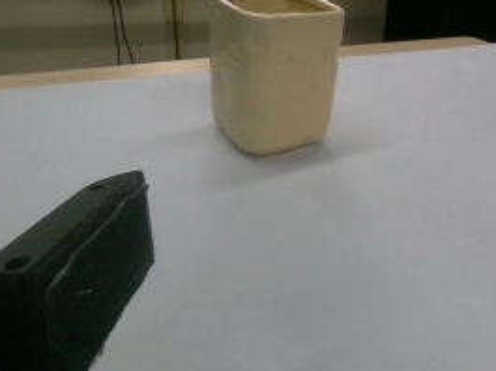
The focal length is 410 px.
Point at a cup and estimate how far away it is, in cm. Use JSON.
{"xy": [277, 70], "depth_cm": 27.6}
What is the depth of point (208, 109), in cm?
37.7
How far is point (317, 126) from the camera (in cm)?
32.6
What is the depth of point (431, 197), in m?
0.29
